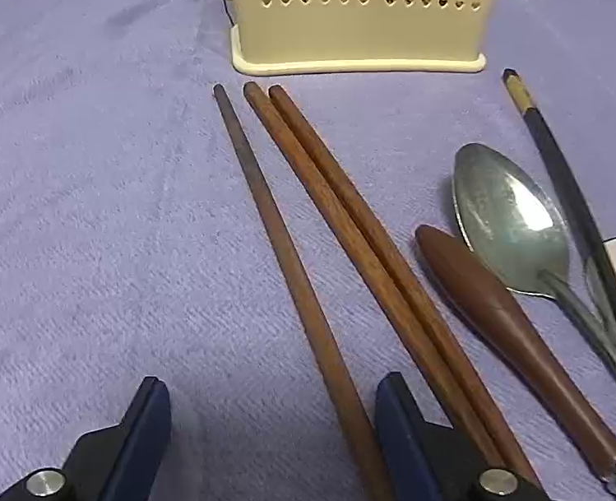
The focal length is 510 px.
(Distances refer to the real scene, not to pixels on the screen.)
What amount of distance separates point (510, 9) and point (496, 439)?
31.4cm

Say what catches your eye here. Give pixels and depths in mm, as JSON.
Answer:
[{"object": "metal spoon", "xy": [510, 208], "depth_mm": 155}, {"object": "black chopstick", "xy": [576, 215], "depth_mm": 175}, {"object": "wooden-handled spoon", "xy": [510, 331], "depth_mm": 132}]

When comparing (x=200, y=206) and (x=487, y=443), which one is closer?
(x=487, y=443)

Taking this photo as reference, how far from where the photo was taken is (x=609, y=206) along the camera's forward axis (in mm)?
182

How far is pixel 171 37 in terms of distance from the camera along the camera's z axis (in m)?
0.259

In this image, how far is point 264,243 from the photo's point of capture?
0.162 m

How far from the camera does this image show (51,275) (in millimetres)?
150

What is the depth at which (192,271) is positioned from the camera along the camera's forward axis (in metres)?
0.153

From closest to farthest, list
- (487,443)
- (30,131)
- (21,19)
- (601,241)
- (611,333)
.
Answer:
(487,443)
(611,333)
(601,241)
(30,131)
(21,19)

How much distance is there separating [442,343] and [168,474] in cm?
8.0

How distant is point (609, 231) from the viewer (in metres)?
0.173

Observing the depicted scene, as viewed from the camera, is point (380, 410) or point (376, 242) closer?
point (380, 410)

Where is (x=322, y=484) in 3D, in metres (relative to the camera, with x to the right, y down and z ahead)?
(0.004, 0.056, 0.112)

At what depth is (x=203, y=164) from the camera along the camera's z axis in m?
0.187

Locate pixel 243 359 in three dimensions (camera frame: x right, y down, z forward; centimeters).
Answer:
(-1.7, 3.0, 13.4)

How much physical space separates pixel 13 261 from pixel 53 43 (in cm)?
18.0

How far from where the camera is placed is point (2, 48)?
265 mm

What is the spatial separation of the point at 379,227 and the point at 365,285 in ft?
0.070
